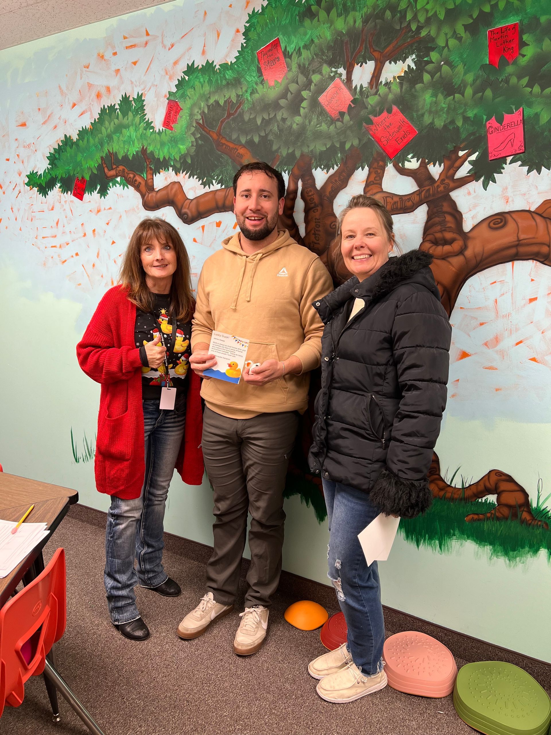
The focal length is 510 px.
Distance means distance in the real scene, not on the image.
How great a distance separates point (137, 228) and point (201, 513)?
153 centimetres

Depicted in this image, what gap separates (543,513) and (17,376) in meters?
3.31

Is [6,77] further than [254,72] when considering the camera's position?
Yes

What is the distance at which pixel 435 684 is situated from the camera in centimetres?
192

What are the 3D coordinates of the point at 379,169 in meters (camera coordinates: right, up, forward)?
(0.43, 0.81, 2.10)

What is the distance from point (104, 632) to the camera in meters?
2.25

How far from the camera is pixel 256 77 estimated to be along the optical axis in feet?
7.74

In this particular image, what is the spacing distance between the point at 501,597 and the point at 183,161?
2.47 meters

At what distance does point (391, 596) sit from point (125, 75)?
9.73ft

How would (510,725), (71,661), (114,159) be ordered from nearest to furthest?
(510,725) → (71,661) → (114,159)

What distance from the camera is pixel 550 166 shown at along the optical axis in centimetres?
178

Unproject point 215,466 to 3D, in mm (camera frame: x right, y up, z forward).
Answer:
(-263, -433, 2250)

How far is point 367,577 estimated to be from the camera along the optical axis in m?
1.80

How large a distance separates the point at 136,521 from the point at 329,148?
1.85 meters

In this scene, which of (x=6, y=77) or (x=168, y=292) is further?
(x=6, y=77)

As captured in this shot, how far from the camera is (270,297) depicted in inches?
82.4

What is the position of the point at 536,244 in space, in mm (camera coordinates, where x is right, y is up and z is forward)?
(933, 439, 1837)

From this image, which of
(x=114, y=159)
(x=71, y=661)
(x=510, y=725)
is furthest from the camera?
(x=114, y=159)

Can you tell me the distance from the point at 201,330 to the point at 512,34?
62.9 inches

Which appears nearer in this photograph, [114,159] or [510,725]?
[510,725]

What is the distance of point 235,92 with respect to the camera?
244 centimetres

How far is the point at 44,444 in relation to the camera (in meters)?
3.52

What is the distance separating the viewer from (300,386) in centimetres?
219
